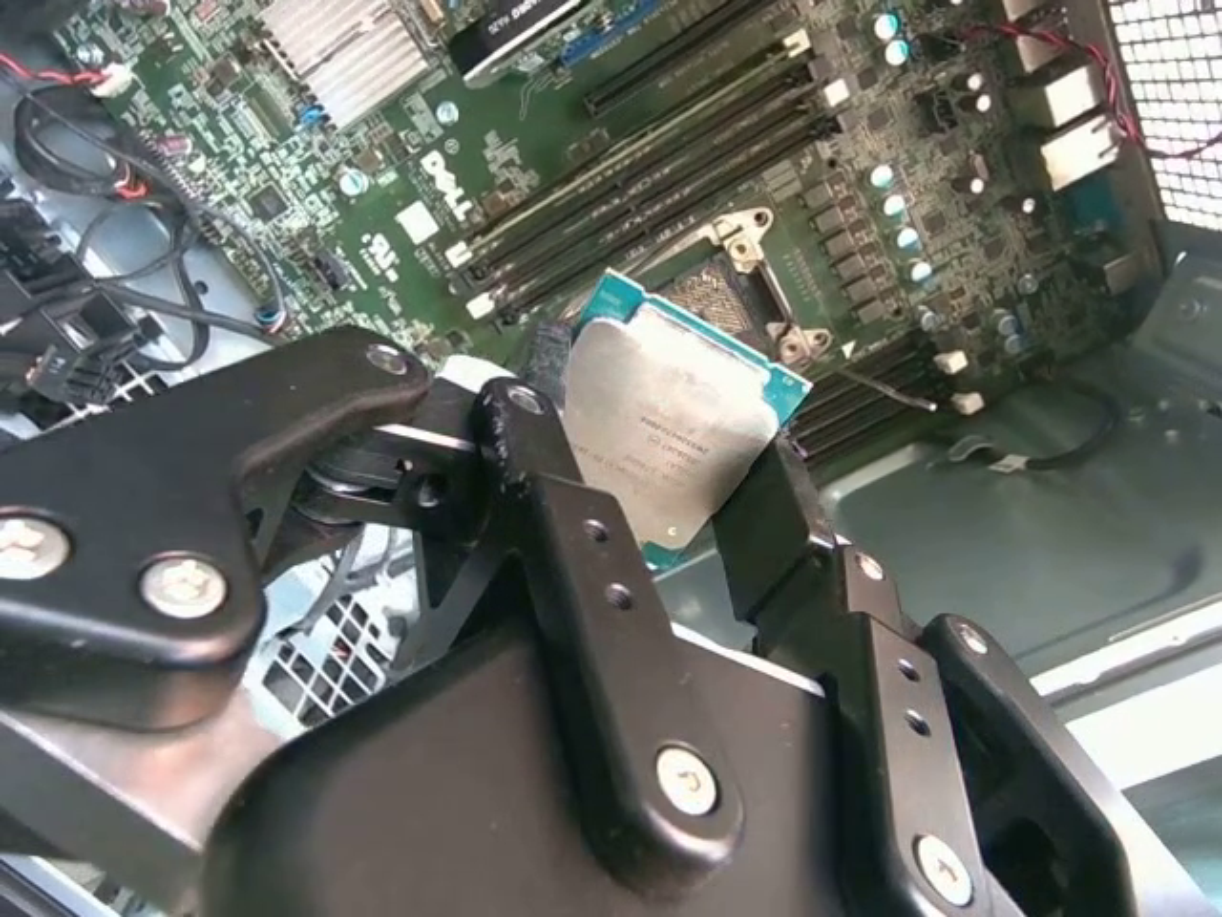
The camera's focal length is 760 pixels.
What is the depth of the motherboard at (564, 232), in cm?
30.0
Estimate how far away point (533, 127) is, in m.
0.284
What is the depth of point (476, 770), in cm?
6.2
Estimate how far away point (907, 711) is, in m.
0.087
